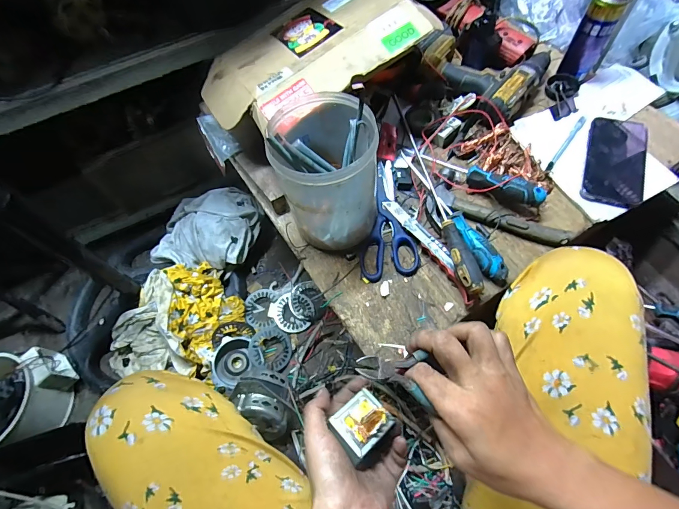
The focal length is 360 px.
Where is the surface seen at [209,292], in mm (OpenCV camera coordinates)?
(-293, 86, 810)

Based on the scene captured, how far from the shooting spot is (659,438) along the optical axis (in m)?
0.567

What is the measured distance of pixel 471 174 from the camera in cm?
55.2

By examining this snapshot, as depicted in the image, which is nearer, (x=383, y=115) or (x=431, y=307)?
(x=431, y=307)

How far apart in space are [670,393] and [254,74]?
31.68 inches

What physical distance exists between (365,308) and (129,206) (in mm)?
738

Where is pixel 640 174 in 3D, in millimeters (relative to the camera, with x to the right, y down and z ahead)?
(445, -117, 530)

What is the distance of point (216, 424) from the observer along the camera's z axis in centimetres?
41.2

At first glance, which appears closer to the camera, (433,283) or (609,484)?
(609,484)

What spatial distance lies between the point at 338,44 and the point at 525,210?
371 millimetres

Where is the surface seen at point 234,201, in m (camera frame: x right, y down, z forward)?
(-0.265, -0.132, 0.903)

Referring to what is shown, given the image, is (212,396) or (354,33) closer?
(212,396)

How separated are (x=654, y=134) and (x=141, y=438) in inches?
33.56

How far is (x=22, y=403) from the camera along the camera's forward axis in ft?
2.285

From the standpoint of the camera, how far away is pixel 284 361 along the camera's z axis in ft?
2.604

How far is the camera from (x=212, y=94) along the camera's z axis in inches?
23.37

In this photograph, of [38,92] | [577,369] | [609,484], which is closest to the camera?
[609,484]

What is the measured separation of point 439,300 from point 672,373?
383 millimetres

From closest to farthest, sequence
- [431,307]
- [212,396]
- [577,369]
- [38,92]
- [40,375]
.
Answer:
[577,369] < [212,396] < [431,307] < [38,92] < [40,375]

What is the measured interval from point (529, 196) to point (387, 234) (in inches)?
8.13

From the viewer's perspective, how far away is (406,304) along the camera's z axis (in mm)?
501

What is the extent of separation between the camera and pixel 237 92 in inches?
21.49

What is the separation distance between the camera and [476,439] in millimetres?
250
